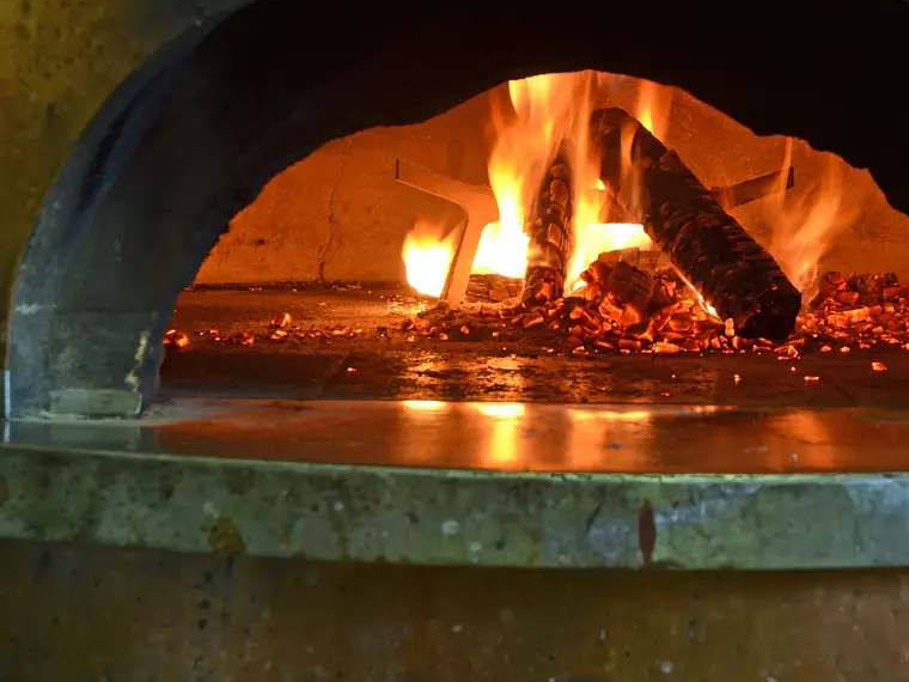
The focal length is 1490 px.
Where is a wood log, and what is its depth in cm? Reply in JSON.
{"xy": [695, 229], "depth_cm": 157.1}
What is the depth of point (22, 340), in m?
1.111
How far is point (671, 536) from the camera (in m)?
1.020
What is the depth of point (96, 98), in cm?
106.8
